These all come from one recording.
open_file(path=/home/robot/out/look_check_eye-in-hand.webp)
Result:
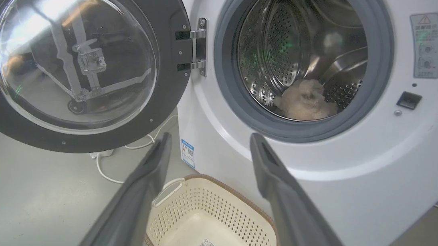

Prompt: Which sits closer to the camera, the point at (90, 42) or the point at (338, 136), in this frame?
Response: point at (90, 42)

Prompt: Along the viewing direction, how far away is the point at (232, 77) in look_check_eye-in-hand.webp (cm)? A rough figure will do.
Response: 51

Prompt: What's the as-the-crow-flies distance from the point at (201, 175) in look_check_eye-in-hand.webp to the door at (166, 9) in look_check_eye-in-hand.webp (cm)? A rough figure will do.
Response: 42

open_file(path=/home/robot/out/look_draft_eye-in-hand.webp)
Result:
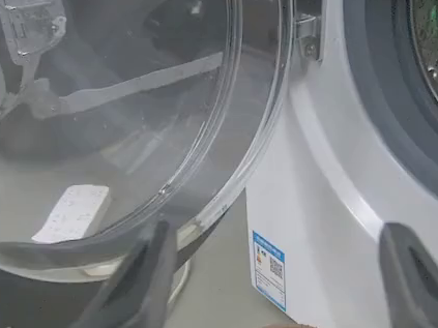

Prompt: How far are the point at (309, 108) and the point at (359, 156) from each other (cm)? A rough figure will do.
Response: 8

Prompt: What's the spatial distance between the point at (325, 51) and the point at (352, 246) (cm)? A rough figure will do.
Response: 20

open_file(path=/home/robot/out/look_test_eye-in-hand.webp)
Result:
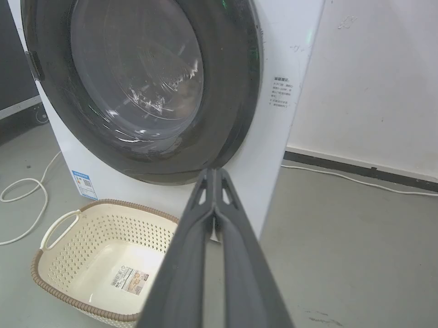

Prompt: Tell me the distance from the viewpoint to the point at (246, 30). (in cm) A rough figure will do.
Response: 28

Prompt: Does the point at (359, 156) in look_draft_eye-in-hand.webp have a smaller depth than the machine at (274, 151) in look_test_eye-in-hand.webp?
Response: no

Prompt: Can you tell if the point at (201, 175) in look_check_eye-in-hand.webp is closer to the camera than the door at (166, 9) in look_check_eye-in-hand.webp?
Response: no

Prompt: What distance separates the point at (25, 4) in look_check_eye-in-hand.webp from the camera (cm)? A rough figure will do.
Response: 27

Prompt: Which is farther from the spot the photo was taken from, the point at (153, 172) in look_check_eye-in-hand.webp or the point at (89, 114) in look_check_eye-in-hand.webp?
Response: point at (89, 114) in look_check_eye-in-hand.webp

